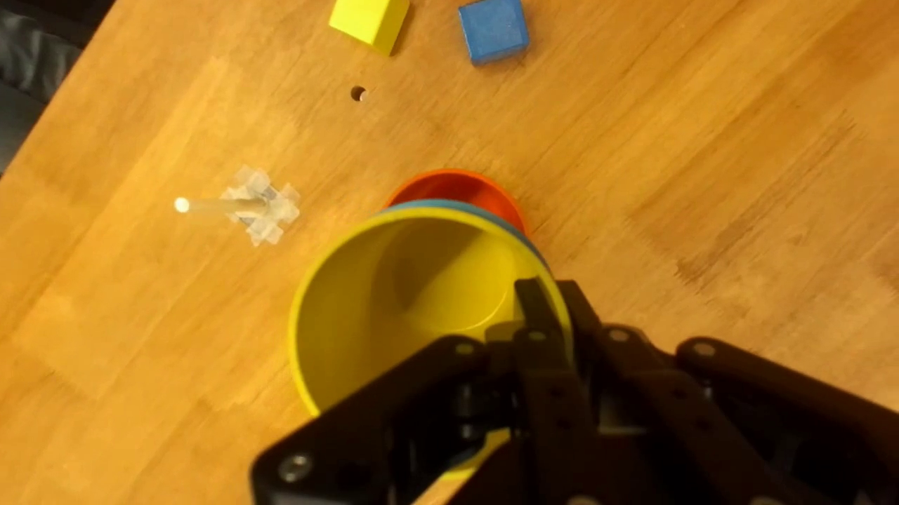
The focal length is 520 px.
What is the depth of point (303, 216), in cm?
34.6
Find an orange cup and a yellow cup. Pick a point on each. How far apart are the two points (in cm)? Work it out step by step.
Orange cup: at (463, 184), depth ≈ 28.7 cm
Yellow cup: at (410, 283), depth ≈ 21.8 cm
Difference across the image ≈ 5.7 cm
Depth difference = 28.7 − 21.8 = 6.9 cm
Total distance = √(difference across the image² + depth difference²) = √(5.7² + 6.9²) = 8.9 cm
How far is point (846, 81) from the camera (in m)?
0.30
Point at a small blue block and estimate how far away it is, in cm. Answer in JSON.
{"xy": [494, 29], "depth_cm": 28.3}
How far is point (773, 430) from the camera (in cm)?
10.5
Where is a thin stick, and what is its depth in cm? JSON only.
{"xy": [254, 205], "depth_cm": 33.2}
